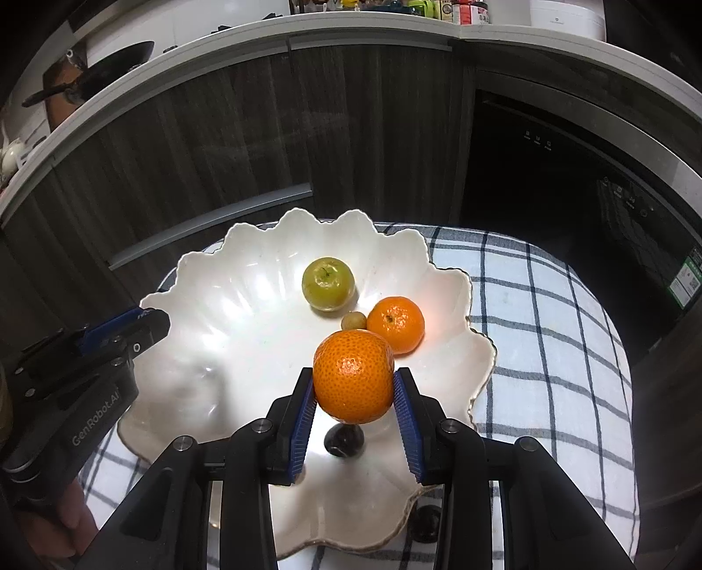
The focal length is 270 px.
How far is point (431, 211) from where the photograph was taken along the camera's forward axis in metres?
0.730

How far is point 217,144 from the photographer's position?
16.74 inches

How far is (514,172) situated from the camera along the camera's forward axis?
451mm

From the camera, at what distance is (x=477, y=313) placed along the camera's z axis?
0.815ft

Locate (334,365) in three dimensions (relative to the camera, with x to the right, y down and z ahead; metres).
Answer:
(-0.008, 0.025, 0.107)

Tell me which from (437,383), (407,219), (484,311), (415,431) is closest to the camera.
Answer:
(415,431)

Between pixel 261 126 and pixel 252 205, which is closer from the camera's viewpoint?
pixel 261 126

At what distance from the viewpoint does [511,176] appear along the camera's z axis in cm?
46.6

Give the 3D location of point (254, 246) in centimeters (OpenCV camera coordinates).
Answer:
(-10.3, -5.7, 26.0)

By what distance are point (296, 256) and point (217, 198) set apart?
0.392m

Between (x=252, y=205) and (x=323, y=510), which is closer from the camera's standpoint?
(x=323, y=510)

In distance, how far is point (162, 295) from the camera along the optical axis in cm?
21.0

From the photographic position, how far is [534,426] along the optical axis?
169 millimetres

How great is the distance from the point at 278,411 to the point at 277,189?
56.6cm

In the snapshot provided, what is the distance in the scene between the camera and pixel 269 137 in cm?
45.5

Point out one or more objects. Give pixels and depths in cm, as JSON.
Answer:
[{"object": "checked cloth", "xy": [549, 351], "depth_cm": 20.9}, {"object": "green apple-like fruit", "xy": [328, 284], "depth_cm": 22.6}, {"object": "little tan round fruit", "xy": [353, 321], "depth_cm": 22.3}, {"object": "dark grape", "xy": [343, 439], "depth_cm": 15.8}, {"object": "smaller orange", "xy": [396, 323], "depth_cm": 20.0}]

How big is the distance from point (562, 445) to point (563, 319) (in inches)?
5.31

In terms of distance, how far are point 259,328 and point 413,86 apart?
578 mm
